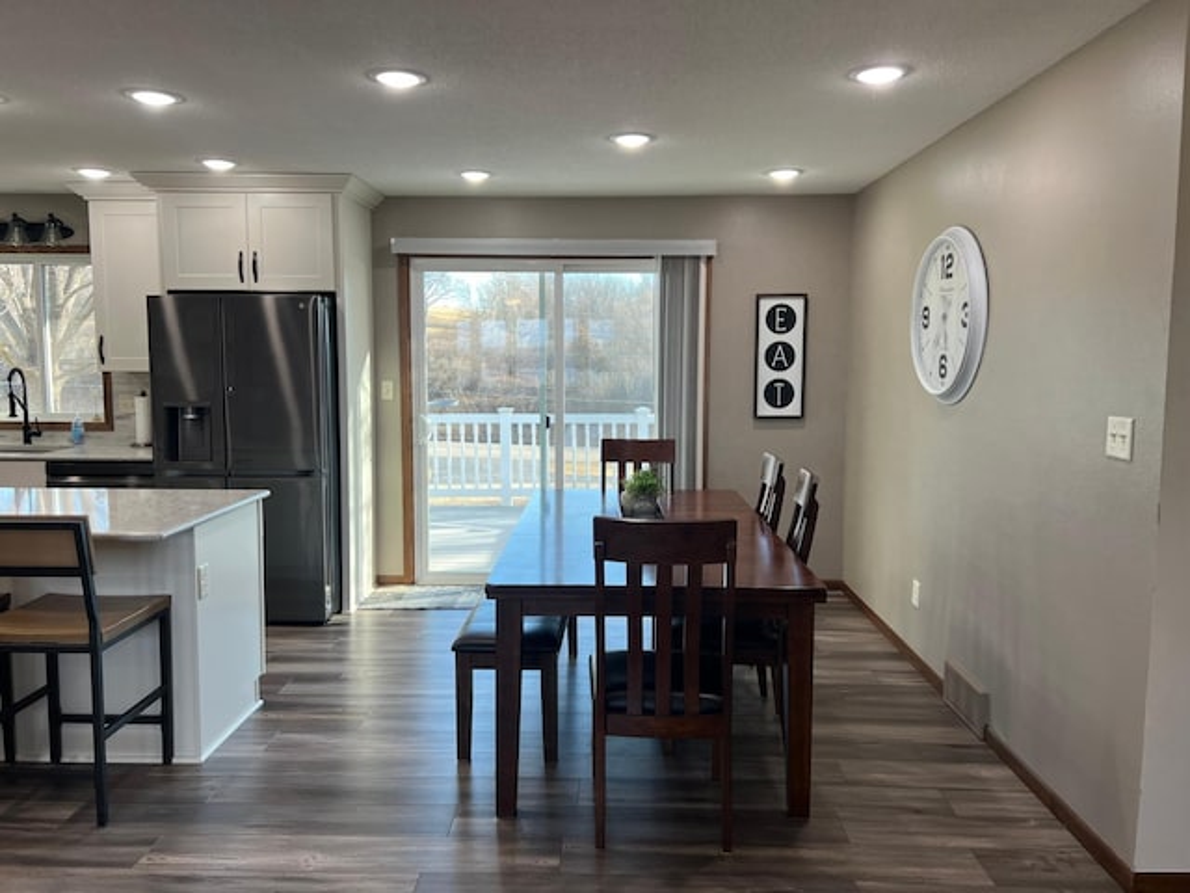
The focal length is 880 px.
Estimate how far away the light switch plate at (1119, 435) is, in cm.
239.6
